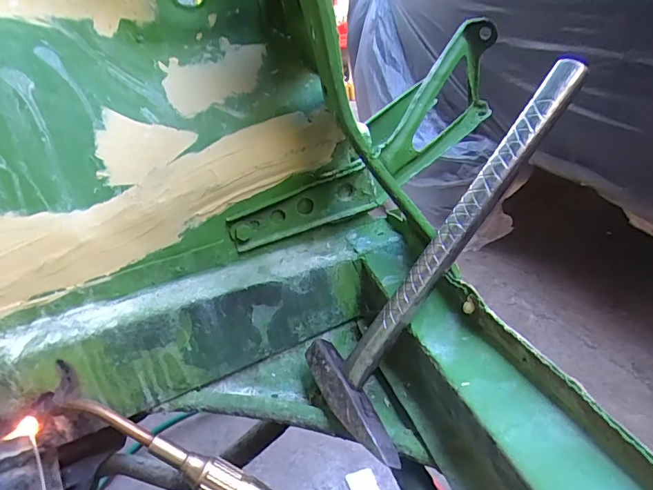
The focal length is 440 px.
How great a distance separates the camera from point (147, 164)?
0.34m

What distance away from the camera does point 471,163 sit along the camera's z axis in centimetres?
165.0

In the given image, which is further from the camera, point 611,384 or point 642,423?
point 611,384

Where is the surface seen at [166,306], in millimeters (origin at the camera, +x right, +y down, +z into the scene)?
(-121, 47, 334)

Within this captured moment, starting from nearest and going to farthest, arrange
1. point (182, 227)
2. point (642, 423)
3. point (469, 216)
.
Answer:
point (469, 216)
point (182, 227)
point (642, 423)

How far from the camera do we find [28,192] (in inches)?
12.68

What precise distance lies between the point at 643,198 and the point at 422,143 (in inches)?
29.92

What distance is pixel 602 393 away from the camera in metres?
1.01

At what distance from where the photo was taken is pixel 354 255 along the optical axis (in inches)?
14.43

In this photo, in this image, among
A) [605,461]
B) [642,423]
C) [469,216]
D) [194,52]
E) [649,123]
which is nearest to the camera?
[605,461]

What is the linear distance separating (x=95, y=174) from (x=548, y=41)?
1.30 m

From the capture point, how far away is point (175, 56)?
44.7cm

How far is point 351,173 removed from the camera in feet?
1.20

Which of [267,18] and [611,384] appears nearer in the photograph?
[267,18]

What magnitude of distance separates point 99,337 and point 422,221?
248 mm

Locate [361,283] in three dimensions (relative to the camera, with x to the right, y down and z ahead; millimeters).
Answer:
(30, 33, 375)

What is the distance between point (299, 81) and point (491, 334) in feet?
0.86

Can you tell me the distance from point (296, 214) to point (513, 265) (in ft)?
4.25

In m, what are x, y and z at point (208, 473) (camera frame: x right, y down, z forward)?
(-0.080, 0.155, 0.299)

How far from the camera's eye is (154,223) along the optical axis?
0.34 metres

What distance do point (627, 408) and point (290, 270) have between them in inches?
38.14

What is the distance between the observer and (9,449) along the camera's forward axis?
0.33 meters

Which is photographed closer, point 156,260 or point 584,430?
point 584,430
